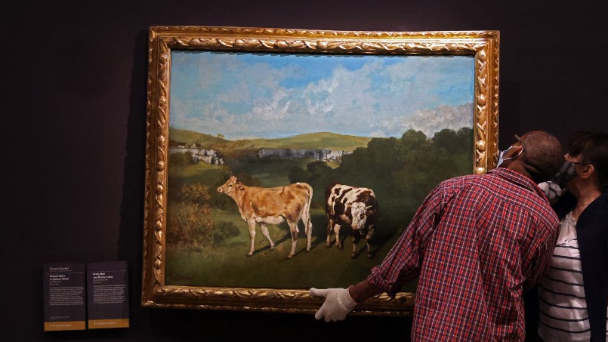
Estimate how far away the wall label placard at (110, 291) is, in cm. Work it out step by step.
Opposite edges: (106, 261), (108, 329)
Actual size ≈ 29.3 cm
Size in pixels = √((108 - 106)² + (329 - 261)²) = 68 px
Focal length ≈ 540 px
Depth = focal length × actual size / size in pixels = 540 × 29.3 / 68 = 232.7 cm
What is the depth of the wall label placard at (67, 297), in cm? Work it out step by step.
Opposite edges: (63, 263), (64, 330)
Actual size ≈ 29.6 cm
Size in pixels = √((64 - 63)² + (330 - 263)²) = 67 px
Depth = focal length × actual size / size in pixels = 540 × 29.6 / 67 = 238.6 cm
